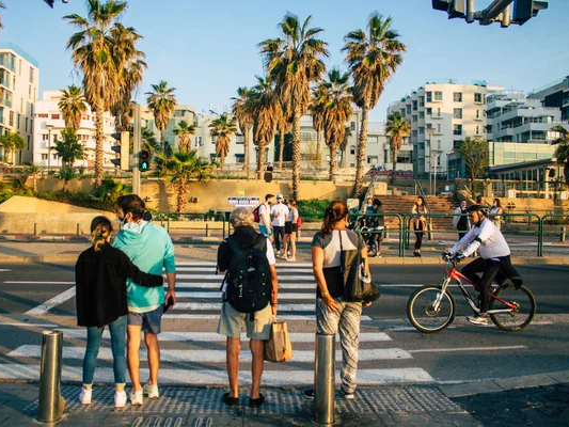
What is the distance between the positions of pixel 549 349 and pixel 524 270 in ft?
26.7

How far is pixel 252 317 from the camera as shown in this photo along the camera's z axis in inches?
197

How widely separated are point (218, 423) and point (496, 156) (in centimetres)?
5774

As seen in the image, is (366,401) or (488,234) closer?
(366,401)

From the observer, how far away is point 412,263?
53.4 ft

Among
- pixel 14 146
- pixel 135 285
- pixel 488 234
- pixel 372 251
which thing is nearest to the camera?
pixel 135 285

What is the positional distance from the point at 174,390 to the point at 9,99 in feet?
246

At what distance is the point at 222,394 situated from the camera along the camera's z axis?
18.0ft

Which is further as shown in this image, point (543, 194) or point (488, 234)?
point (543, 194)

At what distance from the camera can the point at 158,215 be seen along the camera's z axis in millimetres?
23789

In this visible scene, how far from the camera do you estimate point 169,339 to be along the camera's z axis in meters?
7.72

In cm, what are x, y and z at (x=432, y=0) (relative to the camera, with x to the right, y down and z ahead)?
(231, -332, 862)

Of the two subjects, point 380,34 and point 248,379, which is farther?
point 380,34

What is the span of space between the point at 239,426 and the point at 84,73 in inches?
1357

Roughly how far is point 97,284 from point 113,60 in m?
34.0

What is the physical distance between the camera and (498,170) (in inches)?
2185

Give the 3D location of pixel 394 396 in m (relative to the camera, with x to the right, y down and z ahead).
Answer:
(1.09, 1.81, 5.48)

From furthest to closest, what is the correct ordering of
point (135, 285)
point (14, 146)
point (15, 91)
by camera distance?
point (15, 91)
point (14, 146)
point (135, 285)

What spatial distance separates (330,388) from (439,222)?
96.6 ft

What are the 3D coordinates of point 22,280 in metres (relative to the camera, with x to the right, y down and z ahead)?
(-6.03, 1.54, 12.55)

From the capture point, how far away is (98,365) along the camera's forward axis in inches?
256

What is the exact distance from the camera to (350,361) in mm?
5395

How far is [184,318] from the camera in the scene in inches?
356
